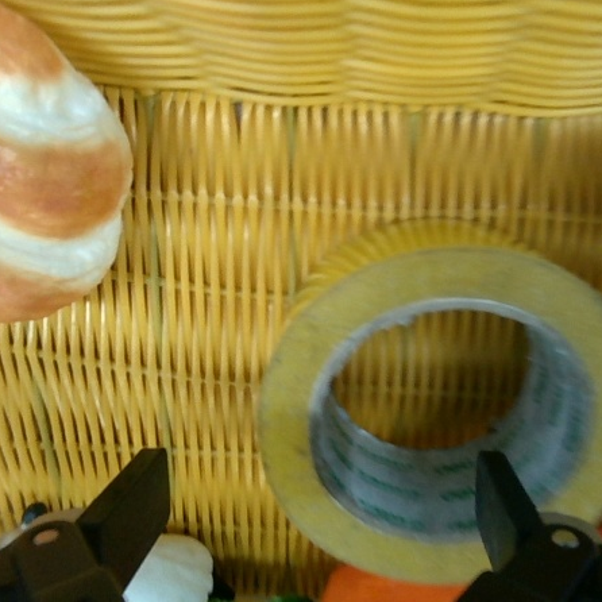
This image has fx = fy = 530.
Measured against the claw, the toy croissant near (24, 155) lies left.
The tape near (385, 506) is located 2.6 centimetres from the end effector's fingertips.
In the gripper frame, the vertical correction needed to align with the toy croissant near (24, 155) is 9.7 centimetres up.
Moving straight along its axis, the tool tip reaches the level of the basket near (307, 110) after 2.1 centimetres.
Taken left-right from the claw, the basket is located 0.6 centimetres to the left.
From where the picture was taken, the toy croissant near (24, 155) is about 12.7 centimetres away.
